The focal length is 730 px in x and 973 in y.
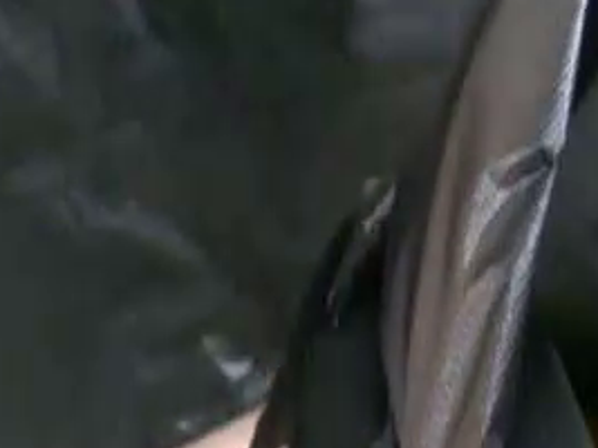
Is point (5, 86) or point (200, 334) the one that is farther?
point (200, 334)

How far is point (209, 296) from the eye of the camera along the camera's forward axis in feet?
1.214

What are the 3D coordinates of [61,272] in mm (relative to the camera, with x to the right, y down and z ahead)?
(-100, 16, 315)

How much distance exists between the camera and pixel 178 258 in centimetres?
35.5

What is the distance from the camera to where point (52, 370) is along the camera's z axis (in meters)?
0.317

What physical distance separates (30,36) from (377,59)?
167 mm

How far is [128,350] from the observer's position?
1.129 feet

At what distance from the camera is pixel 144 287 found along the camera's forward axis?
13.60 inches

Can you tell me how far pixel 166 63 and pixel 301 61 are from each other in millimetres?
66

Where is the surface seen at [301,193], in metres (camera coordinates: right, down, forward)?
(0.002, -0.011, 0.383)

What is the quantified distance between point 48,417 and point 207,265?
93 millimetres

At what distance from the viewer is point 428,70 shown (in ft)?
1.295

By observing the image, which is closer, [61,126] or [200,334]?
[61,126]

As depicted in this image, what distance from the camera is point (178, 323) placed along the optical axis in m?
0.361

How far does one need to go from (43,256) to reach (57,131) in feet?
0.128

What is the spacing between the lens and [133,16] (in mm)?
316

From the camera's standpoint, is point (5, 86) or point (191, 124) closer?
point (5, 86)

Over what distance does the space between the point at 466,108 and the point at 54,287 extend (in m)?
0.244

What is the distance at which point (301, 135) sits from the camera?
373 mm

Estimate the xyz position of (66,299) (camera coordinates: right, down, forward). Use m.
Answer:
(-0.099, 0.025, 0.318)
